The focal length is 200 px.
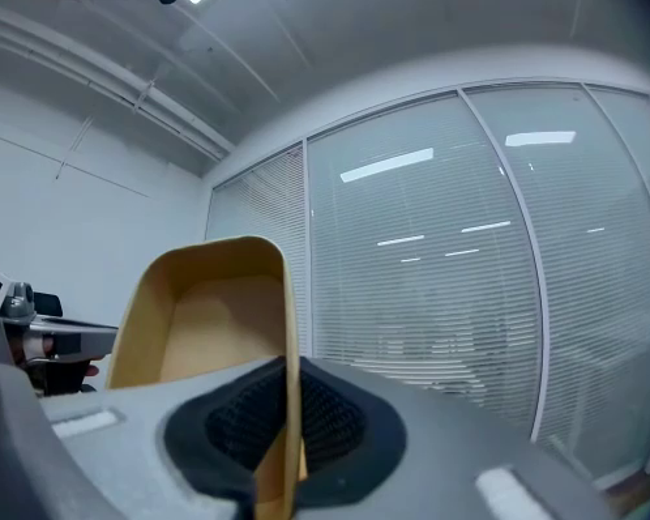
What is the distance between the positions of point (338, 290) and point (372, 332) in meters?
0.27

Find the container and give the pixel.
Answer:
[205, 318]

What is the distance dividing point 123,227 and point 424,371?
227.8 centimetres

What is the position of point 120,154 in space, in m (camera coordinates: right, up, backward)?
(-1.829, 0.990, -1.096)

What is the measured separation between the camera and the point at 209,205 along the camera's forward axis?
67.67 inches

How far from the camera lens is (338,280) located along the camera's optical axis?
103.4cm

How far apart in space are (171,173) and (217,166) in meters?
0.50

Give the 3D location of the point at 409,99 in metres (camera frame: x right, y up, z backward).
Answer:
(0.582, 1.025, -1.051)

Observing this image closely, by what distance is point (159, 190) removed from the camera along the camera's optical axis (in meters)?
1.46

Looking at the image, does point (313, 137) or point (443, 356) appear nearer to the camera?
point (443, 356)

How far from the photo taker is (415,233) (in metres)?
0.92

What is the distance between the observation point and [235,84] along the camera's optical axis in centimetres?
169.0

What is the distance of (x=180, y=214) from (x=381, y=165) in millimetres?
1876

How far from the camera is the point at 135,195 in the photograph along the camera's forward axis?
4.056 ft

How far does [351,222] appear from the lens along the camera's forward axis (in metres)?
1.07

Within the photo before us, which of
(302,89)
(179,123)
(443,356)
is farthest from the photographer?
(302,89)

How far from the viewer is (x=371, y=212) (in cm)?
103.7
